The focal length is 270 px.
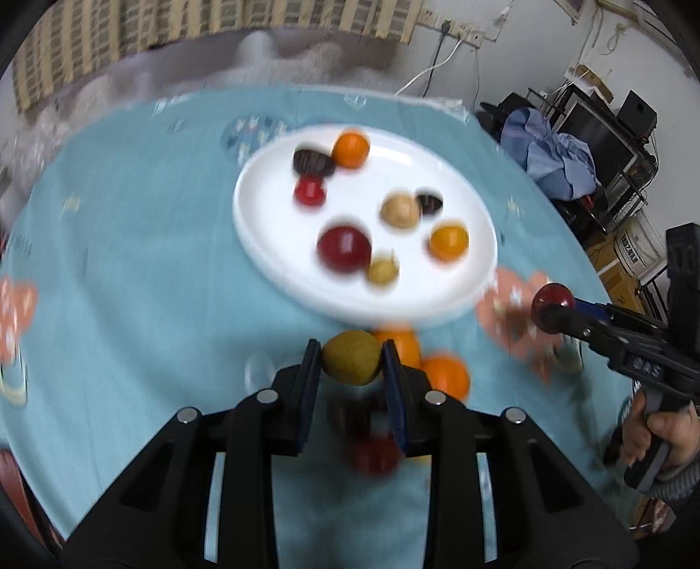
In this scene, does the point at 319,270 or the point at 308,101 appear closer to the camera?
the point at 319,270

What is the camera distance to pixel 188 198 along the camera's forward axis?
22.8 centimetres

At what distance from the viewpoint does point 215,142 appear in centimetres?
27.5

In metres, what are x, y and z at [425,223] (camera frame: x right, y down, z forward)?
(0.079, -0.057, 0.269)

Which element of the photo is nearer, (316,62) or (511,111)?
(316,62)

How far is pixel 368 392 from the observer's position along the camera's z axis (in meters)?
0.173

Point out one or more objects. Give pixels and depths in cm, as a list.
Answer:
- white plate [263,245]: 19.4 cm
- teal tablecloth [132,285]: 17.1 cm
- red fruit [374,452]: 13.6 cm
- red plum [345,247]: 19.0 cm
- yellow-green fruit [352,356]: 11.2 cm

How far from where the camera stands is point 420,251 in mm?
249

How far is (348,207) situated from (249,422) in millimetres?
227

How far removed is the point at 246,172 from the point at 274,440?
0.740ft

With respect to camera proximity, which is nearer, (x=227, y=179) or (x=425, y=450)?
(x=425, y=450)

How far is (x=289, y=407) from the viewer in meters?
0.075

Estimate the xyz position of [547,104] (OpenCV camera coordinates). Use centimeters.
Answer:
(96.3, -84.6, 83.2)

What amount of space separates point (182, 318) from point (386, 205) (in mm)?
200

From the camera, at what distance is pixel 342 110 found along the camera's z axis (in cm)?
38.4

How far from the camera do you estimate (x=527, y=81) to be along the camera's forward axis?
0.850 metres

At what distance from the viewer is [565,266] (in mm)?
289

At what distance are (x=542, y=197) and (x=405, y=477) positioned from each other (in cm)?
48.9
